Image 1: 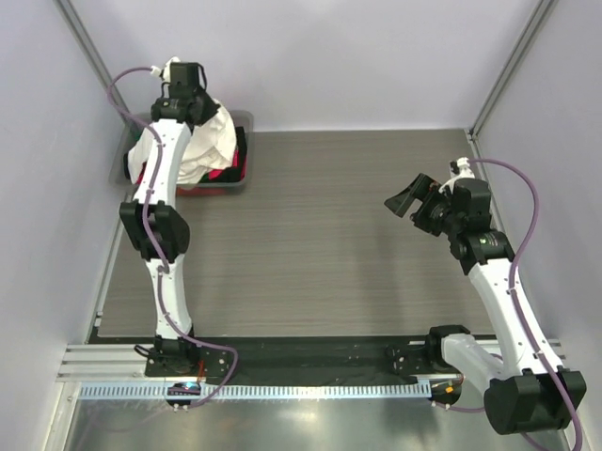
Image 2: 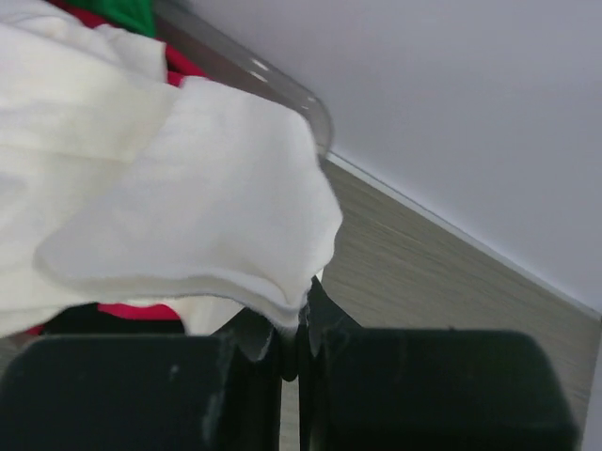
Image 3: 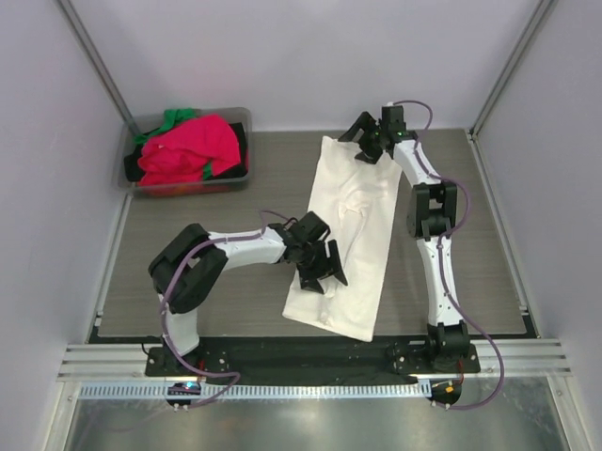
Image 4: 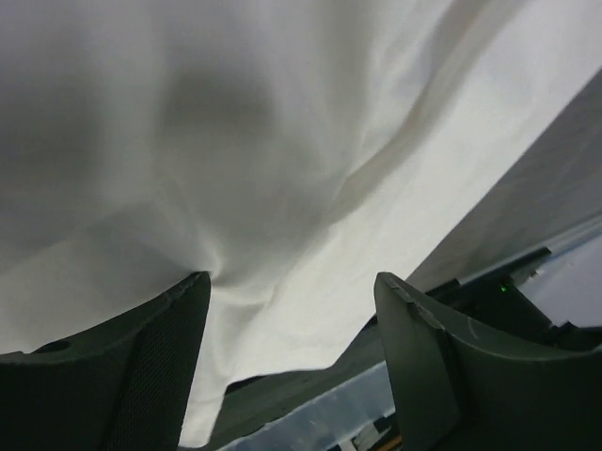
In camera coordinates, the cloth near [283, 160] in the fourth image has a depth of 127 millimeters.
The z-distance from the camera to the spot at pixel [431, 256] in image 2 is 531 millimeters.
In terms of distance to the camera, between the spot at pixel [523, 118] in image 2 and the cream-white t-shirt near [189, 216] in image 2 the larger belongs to the spot at pixel [523, 118] in image 2.
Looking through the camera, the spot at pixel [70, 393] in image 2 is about 31 millimeters away.
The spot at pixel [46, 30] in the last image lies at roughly 72 millimeters from the camera.
